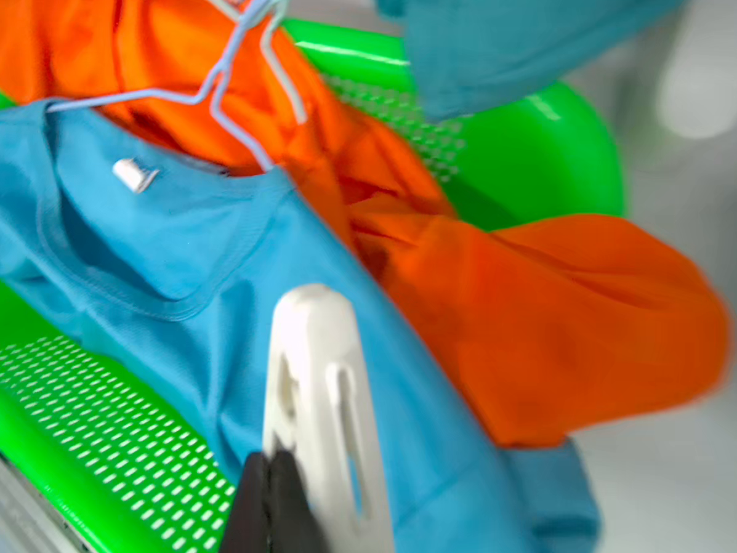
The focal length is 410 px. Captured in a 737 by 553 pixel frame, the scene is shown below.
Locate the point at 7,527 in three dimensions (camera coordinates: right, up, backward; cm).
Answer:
(-30.9, -20.5, -30.7)

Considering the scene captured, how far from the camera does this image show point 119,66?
21.4 cm

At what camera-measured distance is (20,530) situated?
305mm

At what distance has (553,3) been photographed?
0.533 ft

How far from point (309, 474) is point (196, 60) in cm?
21.3

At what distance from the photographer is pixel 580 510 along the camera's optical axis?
15.9 centimetres

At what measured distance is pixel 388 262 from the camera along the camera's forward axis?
0.618 feet

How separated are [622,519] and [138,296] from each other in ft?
0.883

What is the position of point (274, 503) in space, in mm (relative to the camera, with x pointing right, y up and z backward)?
(-18, -40, -79)

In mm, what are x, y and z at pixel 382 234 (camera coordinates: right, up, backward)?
(4, 19, -198)

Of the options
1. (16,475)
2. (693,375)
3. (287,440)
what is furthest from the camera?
(16,475)

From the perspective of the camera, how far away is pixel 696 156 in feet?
0.855

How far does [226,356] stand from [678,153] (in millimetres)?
255

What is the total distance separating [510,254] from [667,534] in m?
0.161

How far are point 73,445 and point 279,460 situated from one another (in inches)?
8.07

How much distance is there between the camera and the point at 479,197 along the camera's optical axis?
0.736ft

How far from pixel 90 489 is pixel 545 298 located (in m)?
0.234

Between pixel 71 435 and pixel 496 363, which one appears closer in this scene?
pixel 496 363

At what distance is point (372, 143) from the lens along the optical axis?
22.1 centimetres

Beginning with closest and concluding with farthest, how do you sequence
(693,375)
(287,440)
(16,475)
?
(287,440) → (693,375) → (16,475)

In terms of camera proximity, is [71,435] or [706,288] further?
[71,435]

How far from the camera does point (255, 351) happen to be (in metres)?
0.187

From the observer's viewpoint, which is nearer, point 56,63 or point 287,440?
point 287,440
